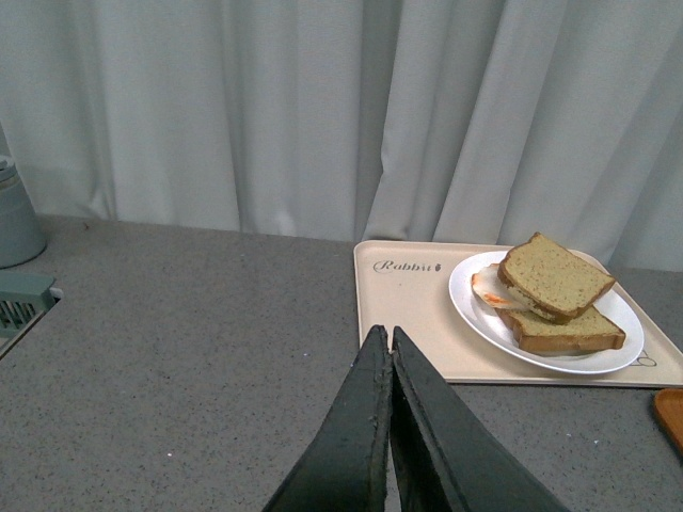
Operator: Give me the depth of the spot at (449,96).
a) 1851 millimetres
b) 551 millimetres
c) 1010 millimetres
Robot: b
Operator: Camera distance of the spot at (288,40)?
a) 522 millimetres
b) 1105 millimetres
Robot: a
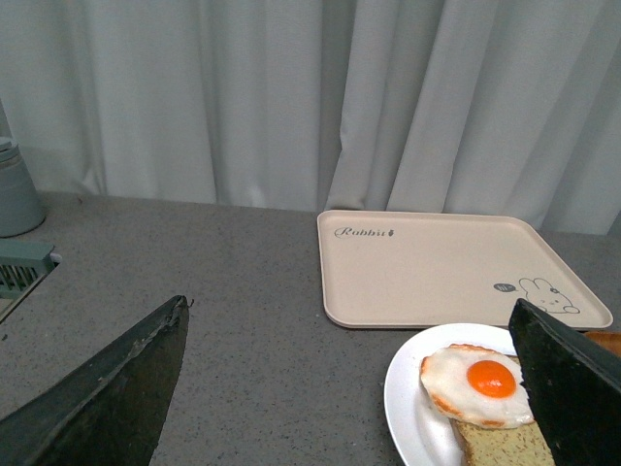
Operator: Give me the depth of the spot at (350,361).
a) 934 millimetres
b) 426 millimetres
Robot: b
Operator: Camera distance of the spot at (476,90)?
a) 899 millimetres
b) 1406 millimetres
c) 575 millimetres
Robot: c
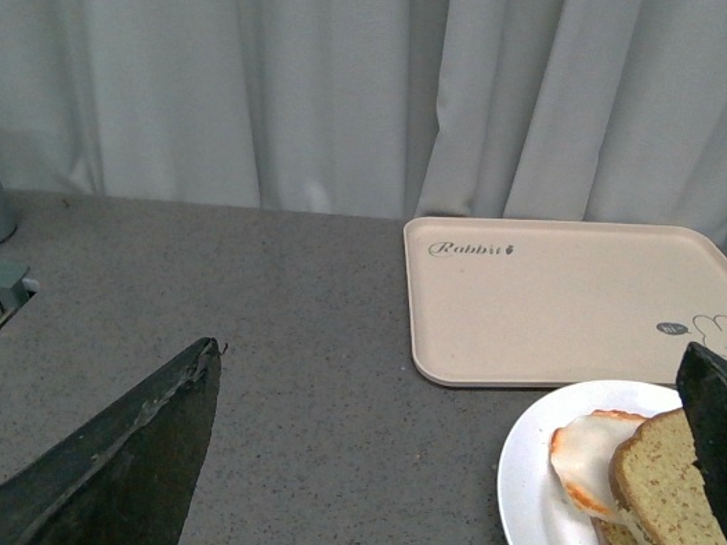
Operator: Give me the depth of the spot at (398,518).
a) 366 millimetres
b) 247 millimetres
Robot: a
Operator: Camera distance of the spot at (466,100)?
a) 579 millimetres
b) 328 millimetres
c) 186 millimetres
Robot: a
